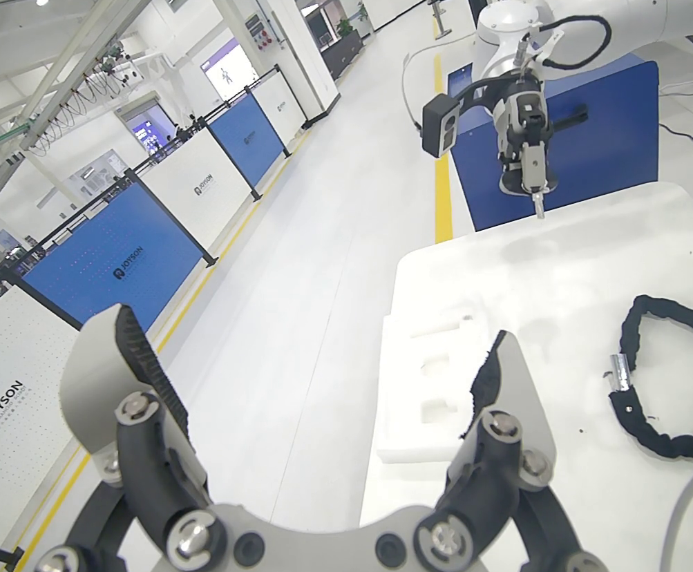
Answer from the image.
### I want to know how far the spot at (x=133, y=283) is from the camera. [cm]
Approximately 279.3 cm.

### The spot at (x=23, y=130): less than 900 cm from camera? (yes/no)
yes

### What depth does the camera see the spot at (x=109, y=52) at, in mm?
It's 5625 mm away.

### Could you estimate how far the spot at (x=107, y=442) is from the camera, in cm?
Looks like 8.0 cm.

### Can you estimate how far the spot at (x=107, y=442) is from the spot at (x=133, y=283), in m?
It's about 3.267 m.

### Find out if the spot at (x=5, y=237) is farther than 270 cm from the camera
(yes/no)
yes

